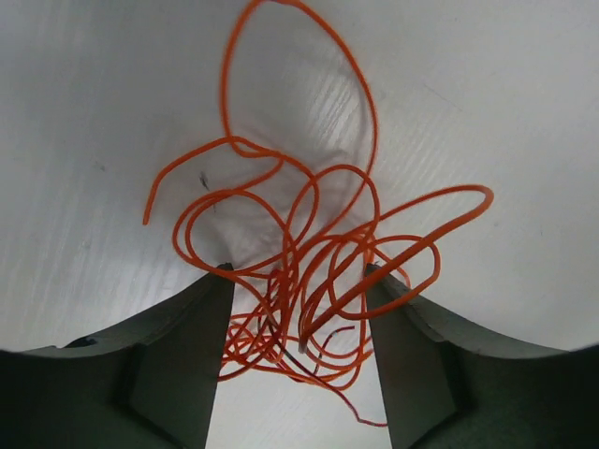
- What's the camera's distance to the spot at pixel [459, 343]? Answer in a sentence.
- I'd say 0.071 m.
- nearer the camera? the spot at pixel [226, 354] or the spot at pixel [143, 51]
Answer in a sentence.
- The spot at pixel [143, 51] is closest.
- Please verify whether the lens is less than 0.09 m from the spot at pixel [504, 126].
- Nope
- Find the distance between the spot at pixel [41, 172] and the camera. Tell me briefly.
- Somewhere near 0.118 m.
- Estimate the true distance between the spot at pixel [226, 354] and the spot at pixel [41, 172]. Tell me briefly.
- Straight line: 0.104 m.
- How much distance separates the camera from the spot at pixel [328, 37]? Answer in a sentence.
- The spot at pixel [328, 37] sits about 0.115 m away.
